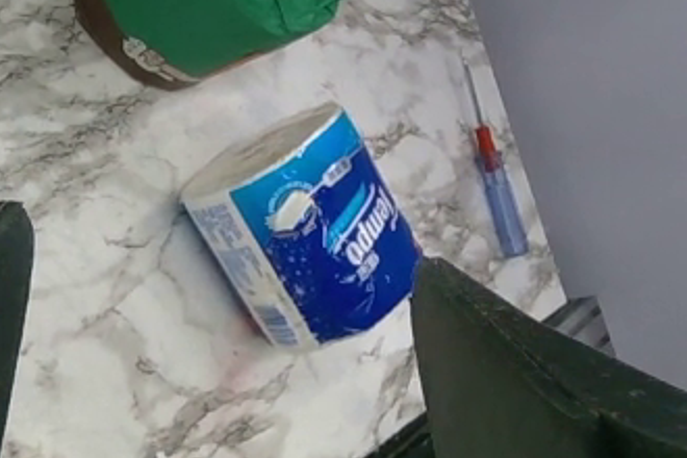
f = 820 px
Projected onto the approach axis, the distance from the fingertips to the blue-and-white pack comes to 18.0 cm.
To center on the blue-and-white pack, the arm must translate right.
